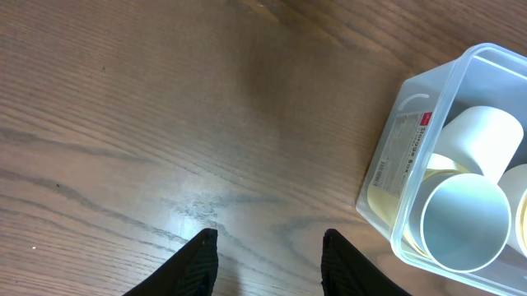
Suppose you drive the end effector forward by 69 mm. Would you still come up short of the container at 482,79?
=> yep
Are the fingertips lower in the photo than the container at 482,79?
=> yep
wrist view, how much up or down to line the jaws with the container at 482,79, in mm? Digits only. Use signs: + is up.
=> +26
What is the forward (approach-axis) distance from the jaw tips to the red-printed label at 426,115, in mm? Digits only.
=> 137
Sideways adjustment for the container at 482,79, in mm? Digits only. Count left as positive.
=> -191
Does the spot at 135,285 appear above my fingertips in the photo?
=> nope
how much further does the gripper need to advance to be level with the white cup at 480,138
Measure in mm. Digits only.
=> 147
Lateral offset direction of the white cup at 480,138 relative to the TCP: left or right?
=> right
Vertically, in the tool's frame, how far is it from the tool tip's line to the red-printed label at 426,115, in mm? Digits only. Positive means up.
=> +2
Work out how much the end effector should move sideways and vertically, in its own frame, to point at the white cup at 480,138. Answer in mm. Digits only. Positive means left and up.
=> (-193, -22)
